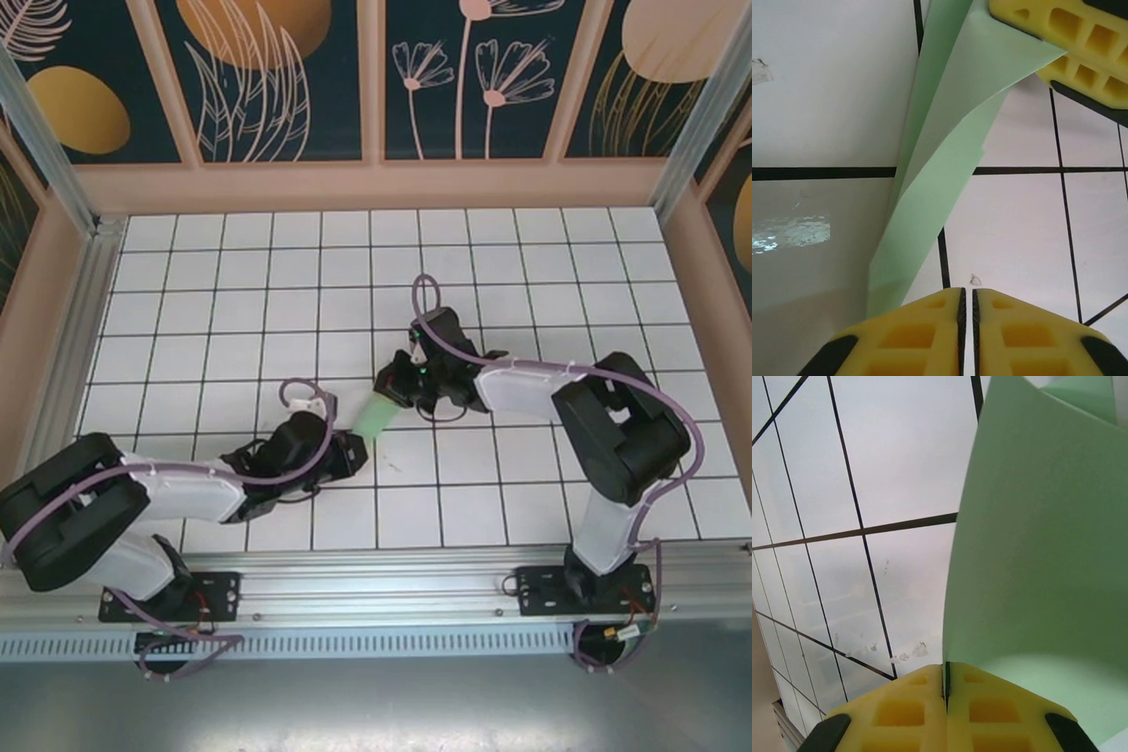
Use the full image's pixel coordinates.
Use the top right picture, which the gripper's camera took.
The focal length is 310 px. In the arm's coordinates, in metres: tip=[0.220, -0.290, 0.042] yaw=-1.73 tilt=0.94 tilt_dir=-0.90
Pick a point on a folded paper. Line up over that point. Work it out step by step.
Folded paper: at (943, 156)
Where the gripper would land: (909, 290)
Error right in the image ≈ 0.014 m
Error up in the image ≈ 0.055 m
Image right, in the arm's axes = (cos(yaw), sin(yaw)) = (cos(-1.73), sin(-1.73)) = (-0.159, -0.987)
Image up, in the arm's axes = (-sin(yaw), cos(yaw)) = (0.987, -0.159)
Move = error right × image right + error up × image up = 0.014 × (-0.159, -0.987) + 0.055 × (0.987, -0.159) = (0.052, -0.023) m
Goal = tip + move = (0.220, -0.290) + (0.052, -0.023) = (0.272, -0.313) m
Distance to move = √(0.052² + (-0.023)²) = 0.057 m
Lined up before the move (within 0.02 m)? 0.057 ≥ 0.02, so no
